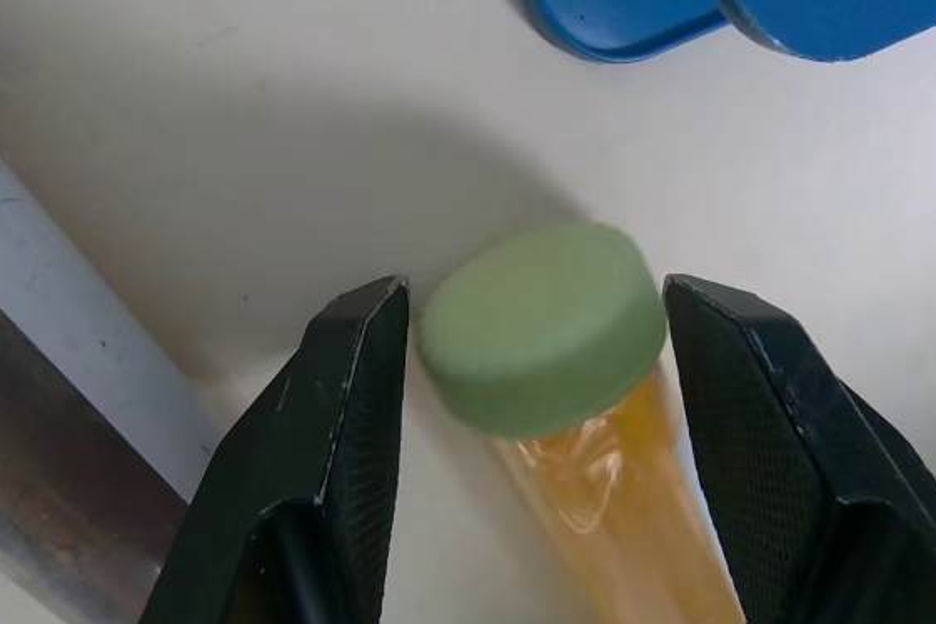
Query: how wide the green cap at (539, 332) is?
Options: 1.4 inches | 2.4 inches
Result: 1.4 inches
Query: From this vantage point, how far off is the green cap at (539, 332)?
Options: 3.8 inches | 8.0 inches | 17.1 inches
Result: 3.8 inches
